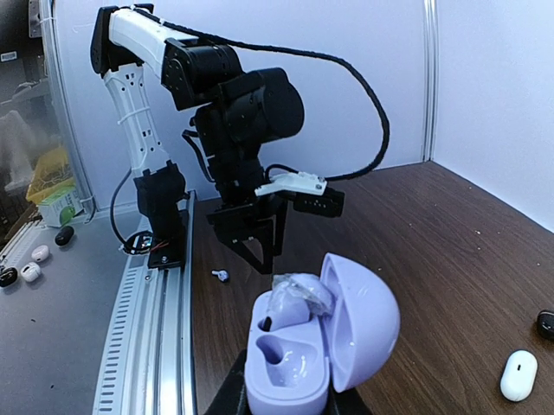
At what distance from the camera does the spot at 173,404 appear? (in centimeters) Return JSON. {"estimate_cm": 25.5}
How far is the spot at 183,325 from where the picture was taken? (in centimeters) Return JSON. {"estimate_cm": 36.0}
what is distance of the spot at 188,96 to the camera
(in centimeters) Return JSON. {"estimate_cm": 27.6}
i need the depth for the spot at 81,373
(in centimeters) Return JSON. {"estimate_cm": 27.6}
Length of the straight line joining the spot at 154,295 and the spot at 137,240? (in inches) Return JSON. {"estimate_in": 7.5}
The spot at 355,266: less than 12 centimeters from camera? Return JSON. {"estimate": true}
